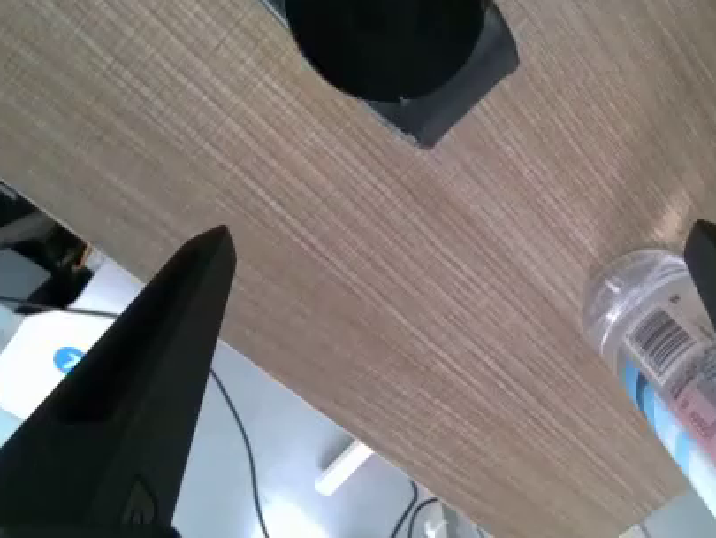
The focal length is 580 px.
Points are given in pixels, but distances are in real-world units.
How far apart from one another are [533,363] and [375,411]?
0.260ft

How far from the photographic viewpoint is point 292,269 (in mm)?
249

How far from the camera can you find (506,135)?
0.743ft

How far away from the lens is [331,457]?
1.282 meters

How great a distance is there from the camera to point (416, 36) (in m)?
0.083

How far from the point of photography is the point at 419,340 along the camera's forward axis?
26.5 cm

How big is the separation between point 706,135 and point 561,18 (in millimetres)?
79

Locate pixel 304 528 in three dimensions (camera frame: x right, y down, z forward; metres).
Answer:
(-0.120, 0.600, 1.352)

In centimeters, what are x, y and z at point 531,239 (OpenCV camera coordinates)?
(7.5, -1.3, 24.5)

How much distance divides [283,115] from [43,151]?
0.299ft

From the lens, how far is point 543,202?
23.7 centimetres

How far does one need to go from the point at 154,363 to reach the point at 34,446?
0.019 m

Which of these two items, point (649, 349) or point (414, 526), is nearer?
point (649, 349)

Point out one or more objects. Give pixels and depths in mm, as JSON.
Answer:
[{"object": "black cap", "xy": [386, 29], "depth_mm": 83}, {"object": "barcode label", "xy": [697, 399], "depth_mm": 173}]

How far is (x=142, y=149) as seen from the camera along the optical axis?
0.229 metres

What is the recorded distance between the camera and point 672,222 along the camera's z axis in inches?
9.49

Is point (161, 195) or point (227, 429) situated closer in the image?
point (161, 195)

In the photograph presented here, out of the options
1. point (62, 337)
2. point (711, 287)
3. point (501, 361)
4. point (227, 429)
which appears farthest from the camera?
point (227, 429)
